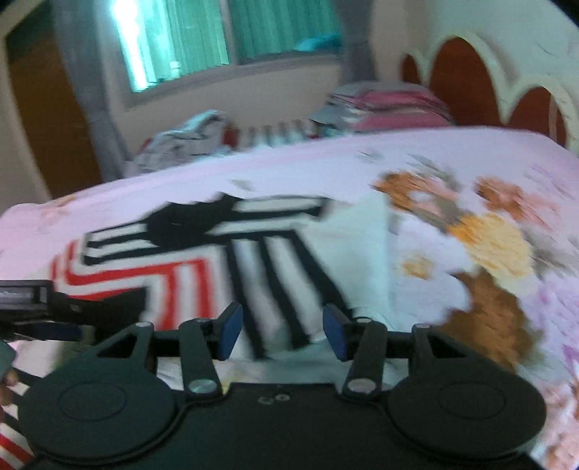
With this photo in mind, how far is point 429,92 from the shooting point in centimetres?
89.9

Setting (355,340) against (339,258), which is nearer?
(355,340)

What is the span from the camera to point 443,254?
0.248 metres

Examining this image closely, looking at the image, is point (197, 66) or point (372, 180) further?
point (197, 66)

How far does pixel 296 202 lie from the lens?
1.155 ft

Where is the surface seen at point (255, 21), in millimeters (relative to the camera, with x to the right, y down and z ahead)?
(-191, -1559, 1373)

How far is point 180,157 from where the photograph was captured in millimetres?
1237

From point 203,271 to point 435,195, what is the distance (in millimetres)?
319

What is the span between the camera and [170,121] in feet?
5.296

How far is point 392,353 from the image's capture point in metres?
0.082

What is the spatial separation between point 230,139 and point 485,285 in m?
1.447

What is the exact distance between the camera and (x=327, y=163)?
44.2cm

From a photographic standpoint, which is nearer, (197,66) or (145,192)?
(145,192)

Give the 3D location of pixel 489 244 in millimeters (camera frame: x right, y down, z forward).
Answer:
(239, 0, 241)

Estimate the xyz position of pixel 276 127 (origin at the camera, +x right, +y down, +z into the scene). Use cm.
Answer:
(-4.0, -75.1, 159.3)

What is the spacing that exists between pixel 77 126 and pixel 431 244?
2227 mm

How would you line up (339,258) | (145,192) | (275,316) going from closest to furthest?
(275,316)
(339,258)
(145,192)

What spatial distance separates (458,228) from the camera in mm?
271

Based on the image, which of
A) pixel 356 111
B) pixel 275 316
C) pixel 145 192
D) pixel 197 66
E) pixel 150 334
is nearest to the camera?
pixel 150 334

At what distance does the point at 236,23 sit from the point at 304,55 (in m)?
0.539

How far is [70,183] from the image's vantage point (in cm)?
165.1

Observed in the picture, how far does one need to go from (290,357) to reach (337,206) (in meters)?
0.201

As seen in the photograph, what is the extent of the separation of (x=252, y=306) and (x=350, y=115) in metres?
0.935
